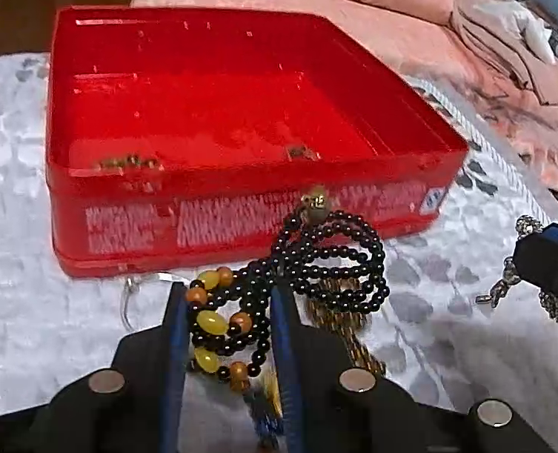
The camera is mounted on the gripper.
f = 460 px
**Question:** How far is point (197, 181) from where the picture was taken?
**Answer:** It's about 0.199 metres away.

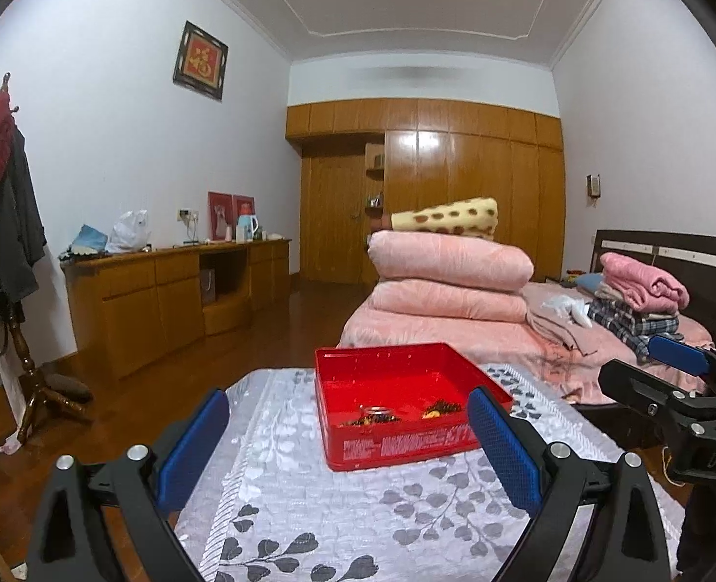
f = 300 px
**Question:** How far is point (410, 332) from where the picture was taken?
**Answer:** It's about 0.979 metres away.

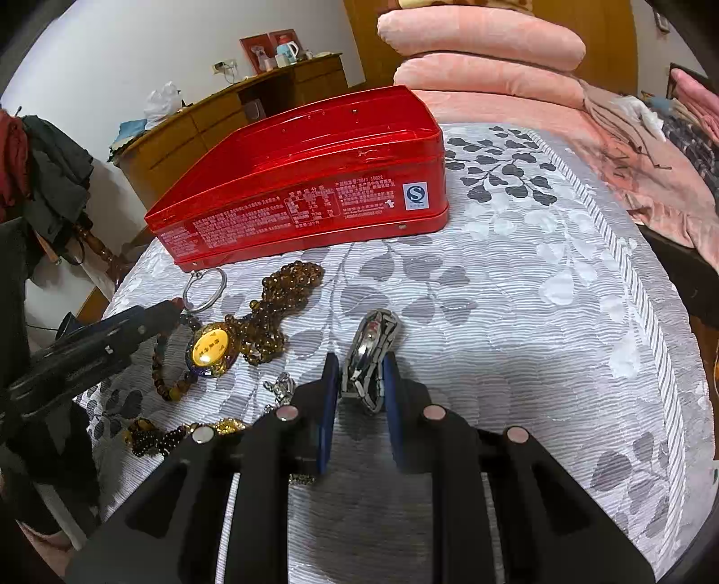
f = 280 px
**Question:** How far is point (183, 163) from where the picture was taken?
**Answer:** It's about 1.189 metres away.

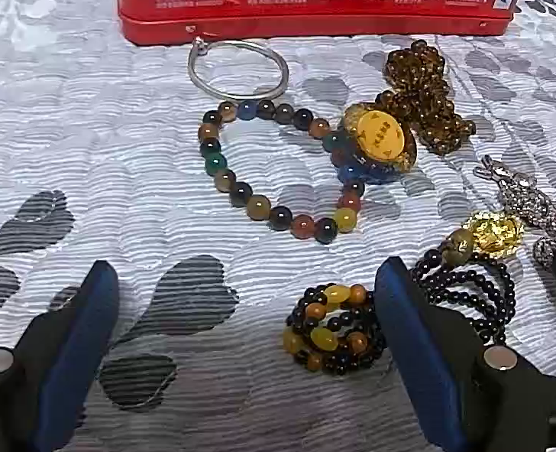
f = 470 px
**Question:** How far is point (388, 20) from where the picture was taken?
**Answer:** It's about 0.235 metres away.

